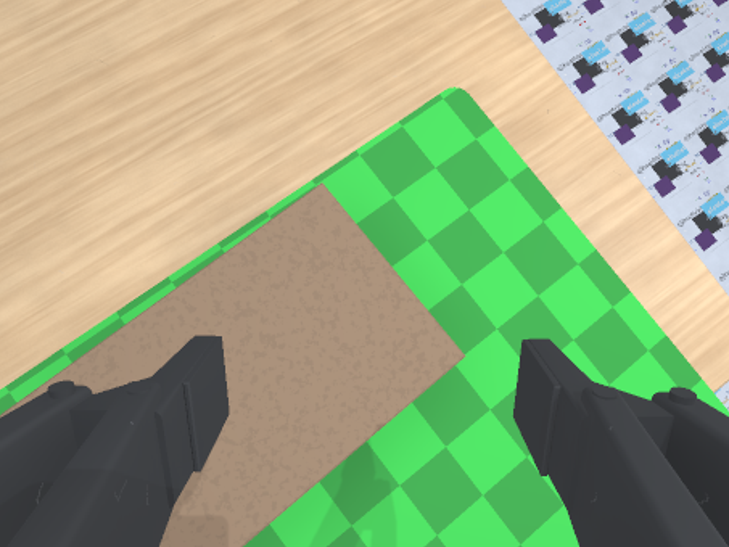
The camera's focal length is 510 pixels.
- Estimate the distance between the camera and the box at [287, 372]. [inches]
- About 9.4 inches.
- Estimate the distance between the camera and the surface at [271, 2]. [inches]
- About 13.0 inches.
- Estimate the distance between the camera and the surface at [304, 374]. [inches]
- About 9.4 inches.
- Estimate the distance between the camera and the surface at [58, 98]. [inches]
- About 11.9 inches.
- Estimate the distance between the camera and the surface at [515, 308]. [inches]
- About 11.7 inches.
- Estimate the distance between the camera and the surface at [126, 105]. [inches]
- About 12.0 inches.
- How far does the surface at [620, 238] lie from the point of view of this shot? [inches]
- About 12.3 inches.
